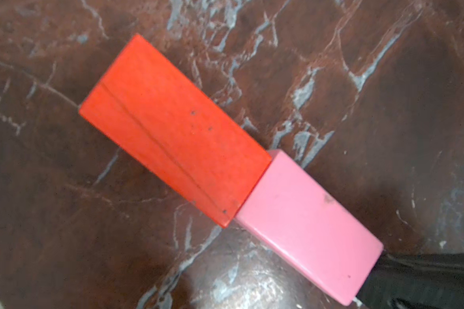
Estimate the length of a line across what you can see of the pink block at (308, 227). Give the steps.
True size ≈ 2.9 cm
Endpoints: (284, 259), (333, 198)
Size in the image = √((333 - 284)² + (259 - 198)²) = 78 px
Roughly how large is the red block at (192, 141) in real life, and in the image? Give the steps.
True size ≈ 5.9 cm
Endpoints: (106, 72), (252, 189)
Size in the image = √((252 - 106)² + (189 - 72)²) = 187 px
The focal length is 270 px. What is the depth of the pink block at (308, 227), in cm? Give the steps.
Distance = focal length · true size / size in the image = 270 · 2.9 / 78 = 10.0 cm
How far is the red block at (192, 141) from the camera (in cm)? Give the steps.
Distance = focal length · true size / size in the image = 270 · 5.9 / 187 = 8.5 cm
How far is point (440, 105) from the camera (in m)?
0.129
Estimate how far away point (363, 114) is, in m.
0.119
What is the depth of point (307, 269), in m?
0.100
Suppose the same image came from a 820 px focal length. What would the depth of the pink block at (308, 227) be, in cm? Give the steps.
Distance = focal length · true size / size in the image = 820 · 2.9 / 78 = 30.5 cm
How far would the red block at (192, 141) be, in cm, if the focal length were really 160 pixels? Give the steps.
Distance = focal length · true size / size in the image = 160 · 5.9 / 187 = 5.0 cm
